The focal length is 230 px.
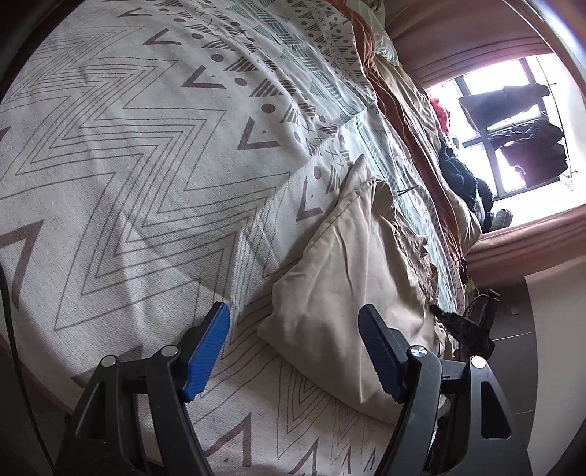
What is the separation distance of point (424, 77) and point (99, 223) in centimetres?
158.1

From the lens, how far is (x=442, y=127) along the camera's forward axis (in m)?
1.160

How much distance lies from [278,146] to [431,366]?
190 mm

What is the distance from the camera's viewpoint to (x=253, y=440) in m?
0.105

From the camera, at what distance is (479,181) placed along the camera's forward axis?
1.441 m

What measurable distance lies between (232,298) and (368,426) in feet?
0.772

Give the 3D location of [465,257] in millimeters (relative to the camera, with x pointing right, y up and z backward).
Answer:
(1376, -74, -1401)

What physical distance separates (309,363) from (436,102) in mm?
1766

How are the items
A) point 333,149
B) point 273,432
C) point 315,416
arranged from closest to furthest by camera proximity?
point 273,432 → point 315,416 → point 333,149

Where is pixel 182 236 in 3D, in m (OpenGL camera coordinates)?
(-0.060, 0.007, -0.115)

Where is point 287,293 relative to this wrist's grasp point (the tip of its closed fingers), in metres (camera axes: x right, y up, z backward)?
(-0.002, 0.007, -0.005)

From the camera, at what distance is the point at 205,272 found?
0.389ft

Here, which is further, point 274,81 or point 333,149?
point 333,149

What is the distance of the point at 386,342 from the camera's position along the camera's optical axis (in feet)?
0.273

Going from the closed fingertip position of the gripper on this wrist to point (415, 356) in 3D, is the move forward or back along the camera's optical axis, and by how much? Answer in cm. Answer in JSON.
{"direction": "back", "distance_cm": 6.2}

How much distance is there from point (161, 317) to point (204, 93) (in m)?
0.172

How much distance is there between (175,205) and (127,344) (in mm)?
80

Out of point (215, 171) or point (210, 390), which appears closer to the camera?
point (210, 390)

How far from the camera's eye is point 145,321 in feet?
0.288

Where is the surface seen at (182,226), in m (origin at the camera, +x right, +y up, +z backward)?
(-0.061, 0.012, -0.117)

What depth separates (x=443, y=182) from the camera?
32.02 inches

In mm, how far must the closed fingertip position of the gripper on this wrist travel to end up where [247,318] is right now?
27

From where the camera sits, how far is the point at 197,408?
0.091 metres

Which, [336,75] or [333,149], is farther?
[336,75]

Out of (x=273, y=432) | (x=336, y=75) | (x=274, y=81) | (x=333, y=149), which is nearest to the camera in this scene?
(x=273, y=432)

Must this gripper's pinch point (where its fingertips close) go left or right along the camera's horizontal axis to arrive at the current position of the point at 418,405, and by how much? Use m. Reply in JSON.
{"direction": "right", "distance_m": 0.038}

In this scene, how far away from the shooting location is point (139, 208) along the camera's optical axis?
0.326 feet
